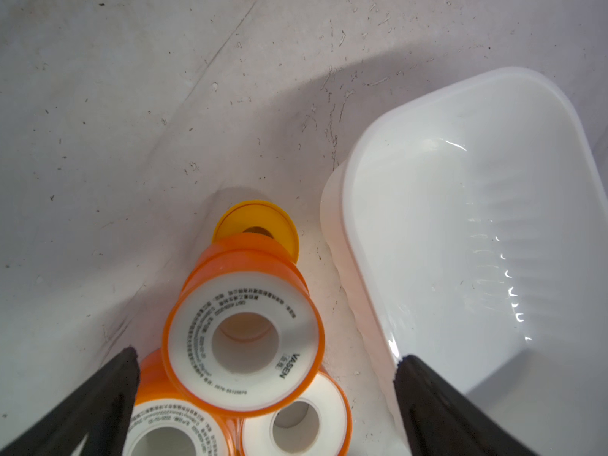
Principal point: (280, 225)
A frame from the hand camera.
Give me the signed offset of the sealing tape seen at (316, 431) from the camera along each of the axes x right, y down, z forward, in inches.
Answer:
(1.0, 4.9, 6.5)
